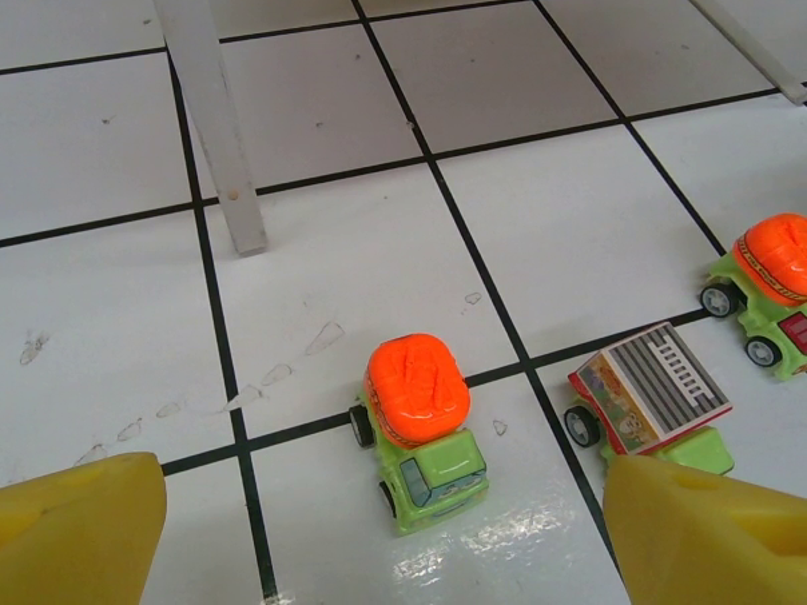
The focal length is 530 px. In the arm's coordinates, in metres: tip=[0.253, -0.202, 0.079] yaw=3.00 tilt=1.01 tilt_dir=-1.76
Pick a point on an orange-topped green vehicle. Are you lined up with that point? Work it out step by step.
Orange-topped green vehicle: pixel (760, 277)
Going straight down, the gripper lands at: (362, 530)
Offset right in the picture ≈ 0.133 m
Offset up in the picture ≈ 0.076 m
Picture right, in the arm's axes = (cos(yaw), sin(yaw)) = (cos(3.00), sin(3.00)) = (-0.990, 0.141)
Picture up, in the arm's axes = (-sin(yaw), cos(yaw)) = (-0.141, -0.990)
Move = offset right × picture right + offset up × picture up = 0.133 × (-0.990, 0.141) + 0.076 × (-0.141, -0.990) = (-0.142, -0.056) m
New position = tip + move = (0.253, -0.202) + (-0.142, -0.056) = (0.111, -0.258) m
Distance to move = √((-0.142)² + (-0.056)²) = 0.153 m
Lined up (within 0.02 m)? 0.153 ≥ 0.02, so no
